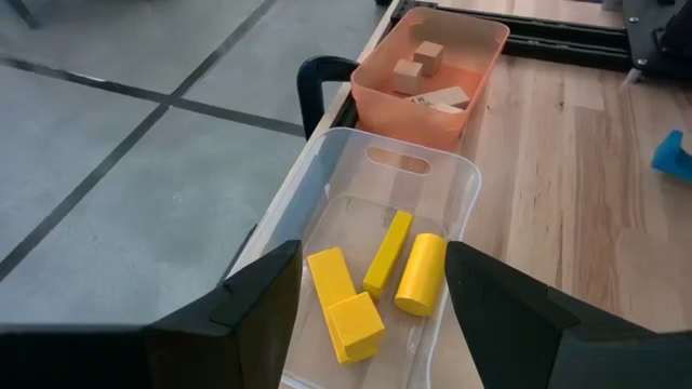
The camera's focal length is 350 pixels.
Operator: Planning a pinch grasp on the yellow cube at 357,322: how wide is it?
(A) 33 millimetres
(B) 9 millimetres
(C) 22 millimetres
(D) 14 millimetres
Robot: A
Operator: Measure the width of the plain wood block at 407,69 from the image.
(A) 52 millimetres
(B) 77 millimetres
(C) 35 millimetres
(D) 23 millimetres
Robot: C
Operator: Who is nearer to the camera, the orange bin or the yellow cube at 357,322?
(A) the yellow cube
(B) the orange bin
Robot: A
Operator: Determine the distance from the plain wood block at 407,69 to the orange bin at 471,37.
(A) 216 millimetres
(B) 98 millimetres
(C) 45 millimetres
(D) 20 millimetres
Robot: B
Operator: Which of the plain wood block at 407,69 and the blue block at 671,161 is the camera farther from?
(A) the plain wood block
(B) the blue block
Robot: A
